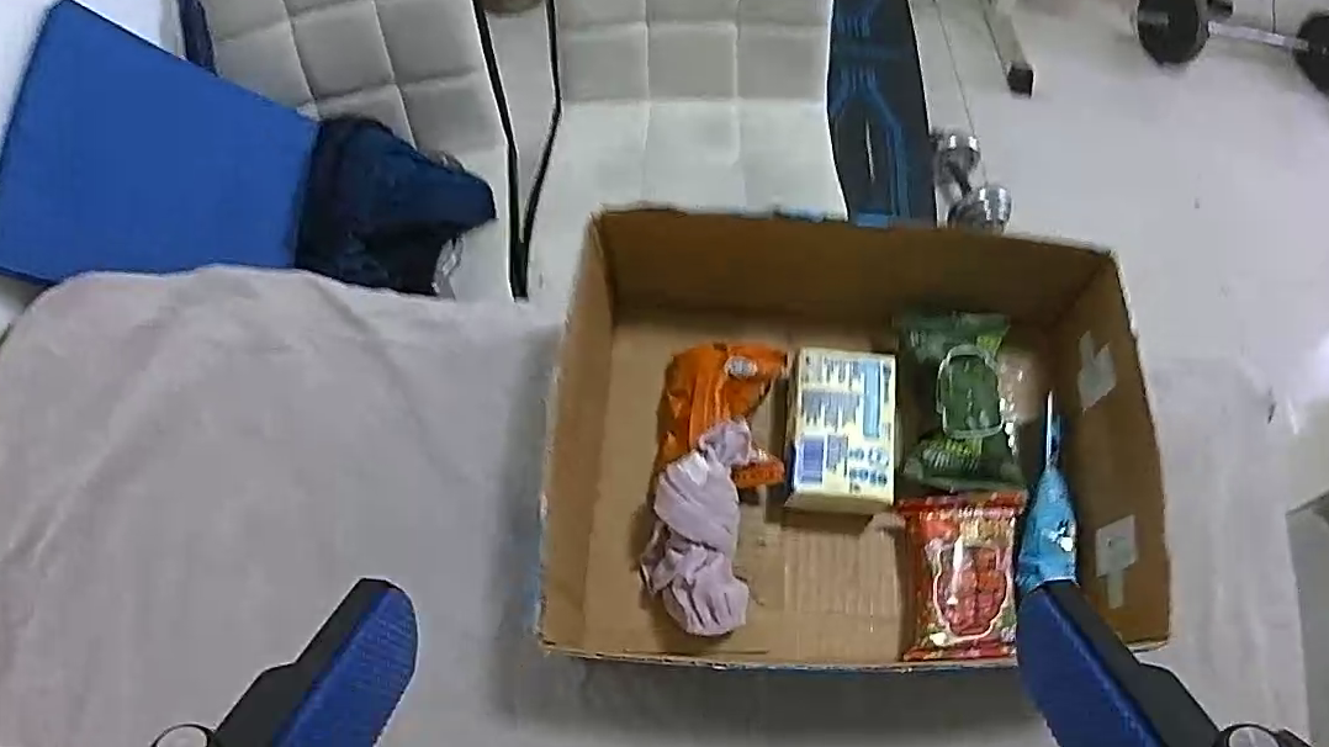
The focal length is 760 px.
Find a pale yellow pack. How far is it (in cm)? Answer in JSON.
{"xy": [840, 448], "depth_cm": 43.5}
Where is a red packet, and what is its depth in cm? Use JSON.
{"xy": [960, 577], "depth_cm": 41.4}
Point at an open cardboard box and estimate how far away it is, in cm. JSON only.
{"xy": [584, 466], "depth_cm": 43.3}
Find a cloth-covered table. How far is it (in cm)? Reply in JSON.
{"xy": [215, 491], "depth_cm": 45.0}
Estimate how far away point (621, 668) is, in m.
0.420
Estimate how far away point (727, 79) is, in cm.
106.6
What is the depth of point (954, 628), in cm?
40.1
